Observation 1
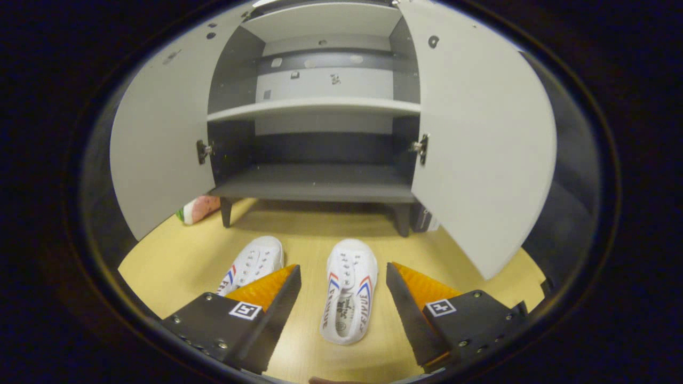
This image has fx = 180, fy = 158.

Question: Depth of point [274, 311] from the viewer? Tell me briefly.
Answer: Point [274, 311] has a depth from the camera of 7.2 centimeters.

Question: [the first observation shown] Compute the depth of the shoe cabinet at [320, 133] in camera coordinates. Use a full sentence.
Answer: The shoe cabinet at [320, 133] lies at roughly 53.6 centimeters from the camera.

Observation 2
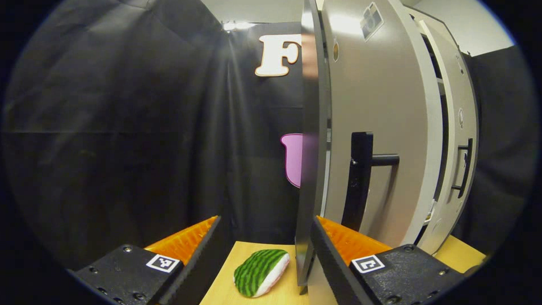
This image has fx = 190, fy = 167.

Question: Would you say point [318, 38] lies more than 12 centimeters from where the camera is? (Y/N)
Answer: Y

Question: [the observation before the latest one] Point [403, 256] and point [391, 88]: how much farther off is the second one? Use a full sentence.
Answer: Measured from the camera, point [391, 88] sits behind point [403, 256] by 17.2 centimeters.

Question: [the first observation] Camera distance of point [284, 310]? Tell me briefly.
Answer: Point [284, 310] is at a depth of 8.7 centimeters.

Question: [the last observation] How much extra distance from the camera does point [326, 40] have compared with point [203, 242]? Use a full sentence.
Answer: The distance from the camera to point [326, 40] exceeds that to point [203, 242] by 19.4 centimeters.

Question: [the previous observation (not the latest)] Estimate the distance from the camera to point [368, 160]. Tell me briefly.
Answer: Point [368, 160] appears at a camera distance of 59.1 centimeters.

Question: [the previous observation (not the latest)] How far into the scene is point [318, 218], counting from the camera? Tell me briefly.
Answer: The camera is separated from point [318, 218] by 43.3 centimeters.

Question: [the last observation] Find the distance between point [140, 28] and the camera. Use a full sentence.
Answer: Relative to the camera, point [140, 28] sits at a depth of 26.5 centimeters.

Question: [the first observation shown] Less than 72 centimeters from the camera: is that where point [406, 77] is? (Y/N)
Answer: Y

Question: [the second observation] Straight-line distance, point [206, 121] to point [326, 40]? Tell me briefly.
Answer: Going straight from point [206, 121] to point [326, 40] covers 61.4 centimeters.

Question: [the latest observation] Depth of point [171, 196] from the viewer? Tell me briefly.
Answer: The camera sees point [171, 196] at a depth of 50.5 centimeters.

